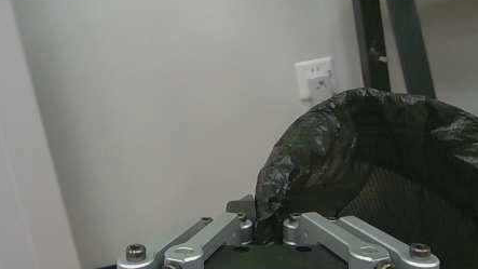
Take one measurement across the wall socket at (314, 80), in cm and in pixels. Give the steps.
True span ≈ 8.1 cm
Edge pixels: (298, 83), (334, 77)
Span in pixels = √((334 - 298)² + (83 - 77)²) = 36 px
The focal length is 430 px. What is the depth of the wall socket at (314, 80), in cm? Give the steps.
Depth = focal length × true span / span in pixels = 430 × 8.1 / 36 = 96.8 cm
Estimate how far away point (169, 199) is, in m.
0.96
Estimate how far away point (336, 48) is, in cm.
94.8
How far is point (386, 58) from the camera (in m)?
0.81
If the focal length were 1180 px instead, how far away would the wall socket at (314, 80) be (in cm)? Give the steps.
Depth = focal length × true span / span in pixels = 1180 × 8.1 / 36 = 265.5 cm
